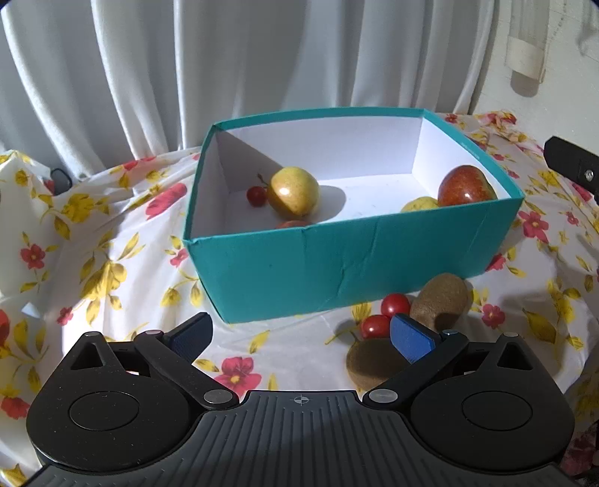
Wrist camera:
> Is the camera more than 600 millimeters away from the small red cherry at 257,196? (Y/N)
Don't guess: give 'can't see it' if it isn't shown.
N
> Point to a red apple, then give the depth in mm. Don't guess: give 'can't see it' if it isn't shown.
466,185, 208 millimeters
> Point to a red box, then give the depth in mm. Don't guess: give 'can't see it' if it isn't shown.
can't see it
> For this image, determine the depth of the flowered cloth at 112,262. (in mm)
Don't guess: give 'can't see it' if it isn't shown.
302
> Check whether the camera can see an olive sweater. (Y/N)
N
> Find the teal box. Give the pixel, then the depth in mm. Don't guess: give 'can't see it' if it isn't shown.
337,262, 199 millimeters
